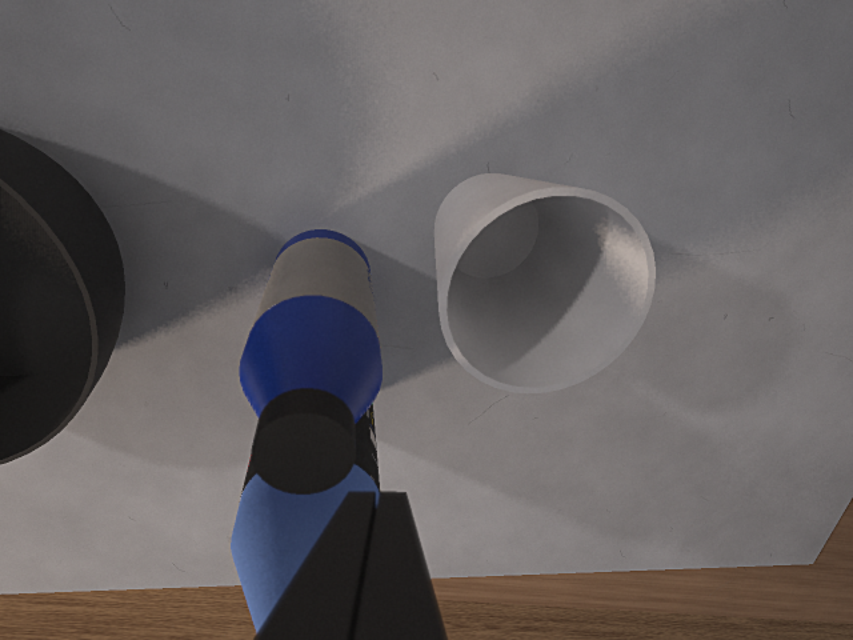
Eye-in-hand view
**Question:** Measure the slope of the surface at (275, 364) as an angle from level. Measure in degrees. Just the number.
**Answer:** 66

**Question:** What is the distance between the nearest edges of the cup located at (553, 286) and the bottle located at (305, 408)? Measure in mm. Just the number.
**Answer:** 25

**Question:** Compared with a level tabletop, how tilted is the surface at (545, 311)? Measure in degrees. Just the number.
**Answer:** 82

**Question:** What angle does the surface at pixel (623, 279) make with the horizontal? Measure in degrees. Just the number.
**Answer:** 82

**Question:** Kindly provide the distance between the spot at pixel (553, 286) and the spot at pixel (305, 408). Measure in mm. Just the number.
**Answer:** 156

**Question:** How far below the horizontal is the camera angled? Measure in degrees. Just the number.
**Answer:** 63

